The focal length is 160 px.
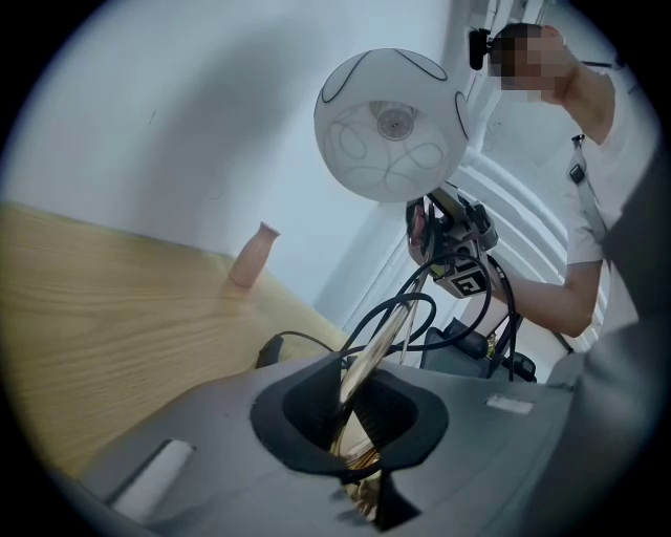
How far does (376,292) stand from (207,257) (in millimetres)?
1006

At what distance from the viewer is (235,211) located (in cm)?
32.3

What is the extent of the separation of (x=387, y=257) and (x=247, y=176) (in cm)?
98.8

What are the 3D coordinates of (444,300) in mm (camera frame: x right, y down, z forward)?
(892, 268, 1171)

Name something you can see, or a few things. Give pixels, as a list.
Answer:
- shade [392, 123]
- black cable [433, 308]

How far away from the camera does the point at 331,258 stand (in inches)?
45.23

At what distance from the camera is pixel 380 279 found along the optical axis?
3.611 ft

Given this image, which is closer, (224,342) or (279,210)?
(224,342)

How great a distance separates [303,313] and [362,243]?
104.4 cm

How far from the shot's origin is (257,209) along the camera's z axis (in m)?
0.38

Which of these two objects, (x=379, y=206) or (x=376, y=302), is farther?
(x=379, y=206)

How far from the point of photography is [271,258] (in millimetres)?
552

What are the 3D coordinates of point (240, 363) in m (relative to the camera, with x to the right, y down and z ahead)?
(-0.110, 0.108, 0.147)

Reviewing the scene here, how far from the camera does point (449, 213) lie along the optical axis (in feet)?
0.60

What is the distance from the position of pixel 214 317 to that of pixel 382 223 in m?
1.34

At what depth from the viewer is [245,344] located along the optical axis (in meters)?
0.18

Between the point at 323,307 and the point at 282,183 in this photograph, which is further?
the point at 323,307

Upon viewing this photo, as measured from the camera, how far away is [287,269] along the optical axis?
0.70 metres
